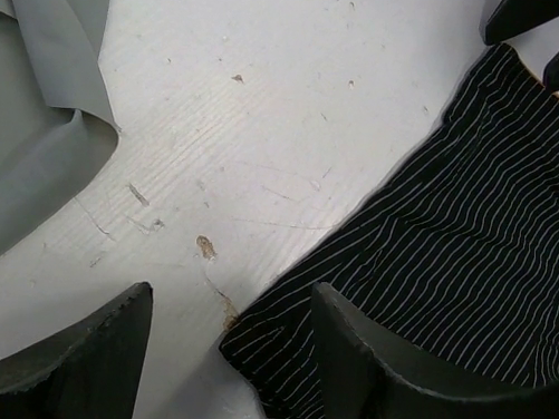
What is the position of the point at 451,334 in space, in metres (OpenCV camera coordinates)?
(0.081, 0.059, 0.207)

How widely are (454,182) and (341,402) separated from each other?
0.151 metres

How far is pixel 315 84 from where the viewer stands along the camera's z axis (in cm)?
19.6

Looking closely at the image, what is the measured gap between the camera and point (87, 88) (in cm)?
13.3

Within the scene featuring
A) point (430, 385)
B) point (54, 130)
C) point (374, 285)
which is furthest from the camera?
point (374, 285)

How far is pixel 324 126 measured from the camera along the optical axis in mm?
194

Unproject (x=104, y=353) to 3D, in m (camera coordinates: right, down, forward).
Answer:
(-0.039, 0.032, 0.093)

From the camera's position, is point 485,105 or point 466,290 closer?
point 466,290

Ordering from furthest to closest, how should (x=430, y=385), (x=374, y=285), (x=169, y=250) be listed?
1. (x=374, y=285)
2. (x=169, y=250)
3. (x=430, y=385)

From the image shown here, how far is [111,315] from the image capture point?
0.345ft

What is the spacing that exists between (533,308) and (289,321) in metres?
0.145

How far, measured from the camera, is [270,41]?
18.8 centimetres

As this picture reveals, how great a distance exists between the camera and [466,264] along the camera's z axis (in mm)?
217

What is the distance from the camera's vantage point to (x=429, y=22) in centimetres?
23.4

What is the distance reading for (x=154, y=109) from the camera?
16.0 centimetres

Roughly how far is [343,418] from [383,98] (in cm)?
15.6

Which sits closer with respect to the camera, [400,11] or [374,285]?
[374,285]

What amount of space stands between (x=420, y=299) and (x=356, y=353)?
12.3 cm

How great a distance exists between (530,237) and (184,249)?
0.191 meters

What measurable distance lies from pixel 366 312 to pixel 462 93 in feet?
0.424

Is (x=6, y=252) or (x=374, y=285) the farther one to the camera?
(x=374, y=285)

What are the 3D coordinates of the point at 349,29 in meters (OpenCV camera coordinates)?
(0.033, -0.085, 0.209)

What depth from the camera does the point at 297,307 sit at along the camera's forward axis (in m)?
0.174
